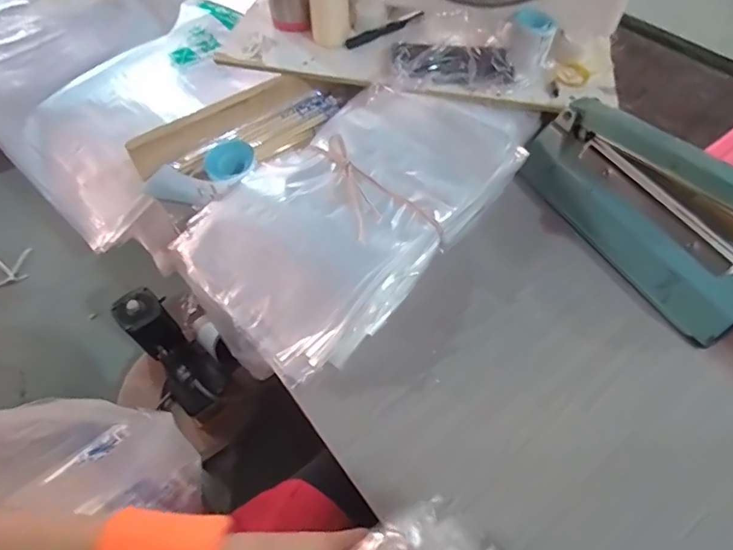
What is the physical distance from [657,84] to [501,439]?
1.359 metres

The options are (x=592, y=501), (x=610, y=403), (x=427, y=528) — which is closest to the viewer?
(x=427, y=528)

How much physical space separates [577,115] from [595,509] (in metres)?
0.420

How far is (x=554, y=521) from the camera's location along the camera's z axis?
1.309 feet

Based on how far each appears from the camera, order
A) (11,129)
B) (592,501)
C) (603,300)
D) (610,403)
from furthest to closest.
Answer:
(11,129) > (603,300) > (610,403) > (592,501)

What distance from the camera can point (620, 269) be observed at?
0.531 metres

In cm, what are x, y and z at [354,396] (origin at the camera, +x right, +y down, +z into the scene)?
(-1.2, 12.2, 46.2)

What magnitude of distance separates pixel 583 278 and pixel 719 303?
0.133 m

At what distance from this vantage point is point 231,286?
1.698 ft

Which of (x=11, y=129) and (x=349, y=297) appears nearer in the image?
(x=349, y=297)

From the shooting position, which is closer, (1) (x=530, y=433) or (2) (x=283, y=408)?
(1) (x=530, y=433)

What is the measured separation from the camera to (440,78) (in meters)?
0.603

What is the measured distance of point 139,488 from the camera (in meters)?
0.435

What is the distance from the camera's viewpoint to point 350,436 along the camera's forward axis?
44.4 cm

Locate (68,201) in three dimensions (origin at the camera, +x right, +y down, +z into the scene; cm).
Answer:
(-51.5, -12.7, 81.9)

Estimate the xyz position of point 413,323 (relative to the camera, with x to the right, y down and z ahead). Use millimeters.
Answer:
(52, 53, 505)

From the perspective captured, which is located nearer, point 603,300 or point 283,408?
point 603,300

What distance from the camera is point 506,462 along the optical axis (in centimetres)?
42.8

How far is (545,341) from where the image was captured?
49.7cm

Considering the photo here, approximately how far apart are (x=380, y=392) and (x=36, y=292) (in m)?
1.041

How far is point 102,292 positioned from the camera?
112.1 centimetres

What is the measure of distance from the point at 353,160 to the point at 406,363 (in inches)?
9.79

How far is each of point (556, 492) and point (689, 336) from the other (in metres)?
0.229
